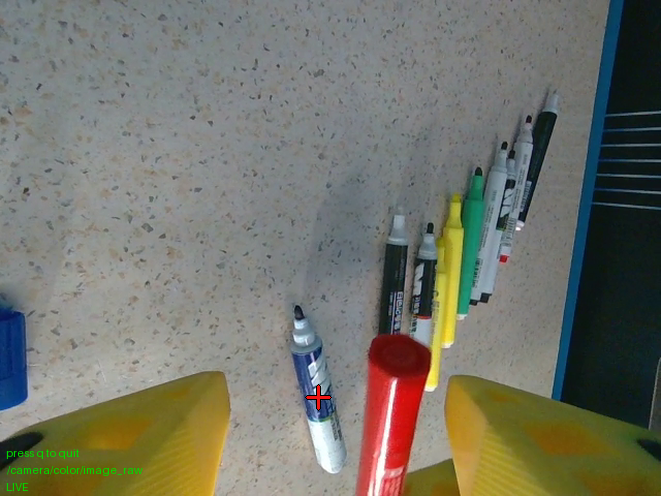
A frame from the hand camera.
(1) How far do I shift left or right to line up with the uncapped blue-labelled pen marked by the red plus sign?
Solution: Left by 0.010m.
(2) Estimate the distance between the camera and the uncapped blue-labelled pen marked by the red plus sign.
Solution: ~0.235m.
